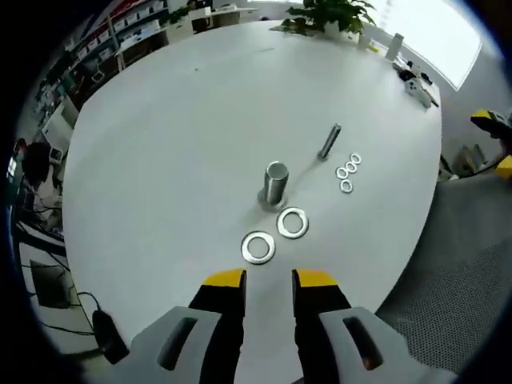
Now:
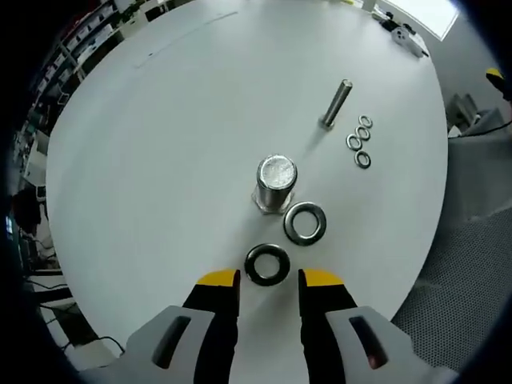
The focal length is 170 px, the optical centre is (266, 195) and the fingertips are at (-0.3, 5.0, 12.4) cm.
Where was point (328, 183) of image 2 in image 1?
[315, 199]
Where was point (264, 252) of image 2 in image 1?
[258, 238]
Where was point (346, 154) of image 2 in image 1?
[333, 181]
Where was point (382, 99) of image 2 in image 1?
[375, 143]
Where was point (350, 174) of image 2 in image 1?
[334, 196]
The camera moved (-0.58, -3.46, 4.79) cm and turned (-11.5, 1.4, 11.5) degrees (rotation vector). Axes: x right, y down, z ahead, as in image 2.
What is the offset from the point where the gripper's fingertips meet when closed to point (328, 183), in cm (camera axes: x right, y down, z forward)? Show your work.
Match in image 1: (315, 199)
Lens distortion: small
Without the rotation = (315, 199) rotated by (11.5, -1.4, -11.5) degrees = (308, 155)
Disparity in y = 155 - 183 = -28 px
Pixels from centre = 155 - 195 = -40 px
Depth = (focal length * move down - pixels from centre * move ahead) / disparity = (170 * (-3.46) - (-40) * 4.79) / (-28) = (-588.2 - (-191.6)) / (-28) = -396.6 / (-28) = 14.2 cm
Right of the camera ~ 5.4 cm
Down from the camera ~ -1.0 cm
From the fingertips = (right, down, depth) - fingertips = (5.4, -1.0, 14.2) - (-0.3, 5.0, 12.4) = (5.7, -6.0, 1.8) cm
Would closing now pinch that exact spot? no
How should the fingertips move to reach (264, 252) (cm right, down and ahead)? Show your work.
Match in image 1: (258, 238)
Lens distortion: small
Without the rotation = (258, 238) rotated by (11.5, -1.4, -11.5) degrees = (259, 204)
Disparity in y = 204 - 252 = -48 px
Pixels from centre = 204 - 195 = 9 px
Depth = (focal length * move down - pixels from centre * move ahead) / disparity = (170 * (-3.46) - 9 * 4.79) / (-48) = (-588.2 - 43.11) / (-48) = -631.31 / (-48) = 13.2 cm
Right of the camera ~ -0.1 cm
Down from the camera ~ 4.6 cm
From the fingertips = (right, down, depth) - fingertips = (-0.1, 4.6, 13.2) - (-0.3, 5.0, 12.4) = (0.2, -0.4, 0.8) cm
Would closing now pinch that exact spot? maybe
